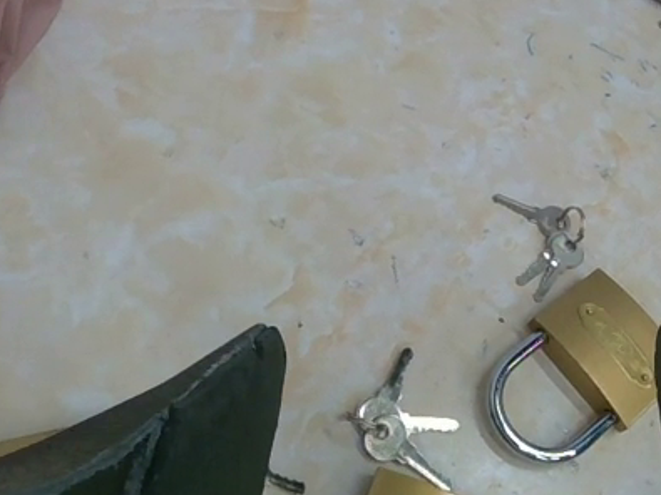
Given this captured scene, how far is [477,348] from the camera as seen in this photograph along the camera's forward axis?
0.334 metres

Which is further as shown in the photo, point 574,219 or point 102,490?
point 574,219

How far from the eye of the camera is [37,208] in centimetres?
34.3

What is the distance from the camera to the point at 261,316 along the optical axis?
32.9cm

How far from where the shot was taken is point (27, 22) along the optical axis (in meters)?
0.385

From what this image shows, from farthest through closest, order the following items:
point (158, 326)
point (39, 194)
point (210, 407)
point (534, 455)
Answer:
point (39, 194) > point (158, 326) > point (534, 455) > point (210, 407)

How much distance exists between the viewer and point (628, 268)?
367 mm

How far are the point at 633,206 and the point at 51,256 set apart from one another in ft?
0.964

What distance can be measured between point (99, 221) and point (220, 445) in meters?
0.247

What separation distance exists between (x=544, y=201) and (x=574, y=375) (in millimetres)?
103

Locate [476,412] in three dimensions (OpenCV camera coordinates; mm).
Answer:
(66, 74, 319)

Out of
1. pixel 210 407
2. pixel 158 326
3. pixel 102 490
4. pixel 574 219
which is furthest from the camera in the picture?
pixel 574 219

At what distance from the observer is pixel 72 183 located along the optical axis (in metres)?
0.351

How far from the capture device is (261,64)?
40.1 cm

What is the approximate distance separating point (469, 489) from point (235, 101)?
22.4cm

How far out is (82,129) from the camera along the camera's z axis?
366mm

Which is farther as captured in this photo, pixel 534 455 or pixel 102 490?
pixel 534 455

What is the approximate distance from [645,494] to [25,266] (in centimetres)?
28.6

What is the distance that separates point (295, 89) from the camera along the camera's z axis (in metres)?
0.396

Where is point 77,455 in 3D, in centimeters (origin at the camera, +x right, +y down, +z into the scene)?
(-2.8, 2.4, 8.8)

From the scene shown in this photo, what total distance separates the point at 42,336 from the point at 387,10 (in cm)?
26.1

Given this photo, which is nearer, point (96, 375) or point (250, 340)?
point (250, 340)

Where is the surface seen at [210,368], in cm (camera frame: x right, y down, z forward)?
(-1.8, 1.9, 12.0)
